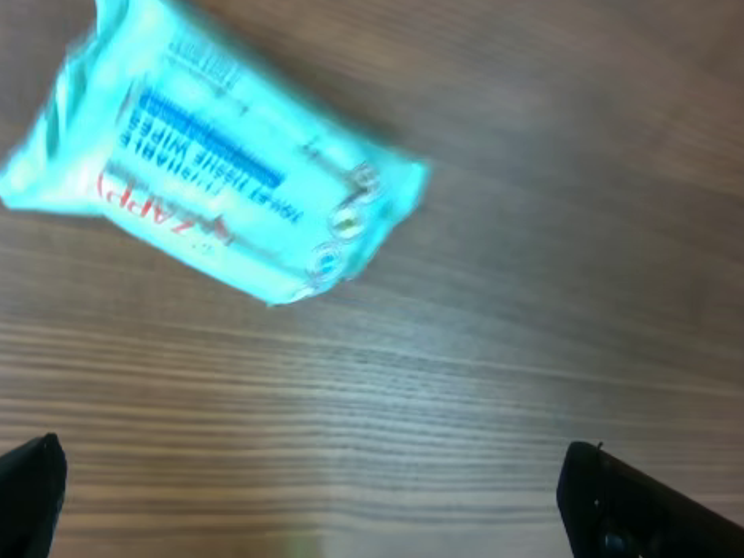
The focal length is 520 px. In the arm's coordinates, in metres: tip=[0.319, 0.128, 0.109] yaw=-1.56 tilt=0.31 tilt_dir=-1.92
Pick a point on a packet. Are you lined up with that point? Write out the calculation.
Packet: at (177, 145)
Going straight down, the gripper lands at: (237, 256)
Gap right in the image ≈ -0.015 m
Gap up in the image ≈ 0.037 m
Image right, in the arm's axes = (cos(yaw), sin(yaw)) = (cos(-1.56), sin(-1.56)) = (0.011, -1.000)
Image up, in the arm's axes = (-sin(yaw), cos(yaw)) = (1.000, 0.011)
Move = gap right · image right + gap up · image up = -0.015 · (0.011, -1.000) + 0.037 · (1.000, 0.011) = (0.037, 0.015) m
Goal = tip + move = (0.319, 0.128) + (0.037, 0.015) = (0.356, 0.143) m
Distance to move = √(0.037² + 0.015²) = 0.040 m
Lined up (within 0.02 m)? 0.040 ≥ 0.02, so no
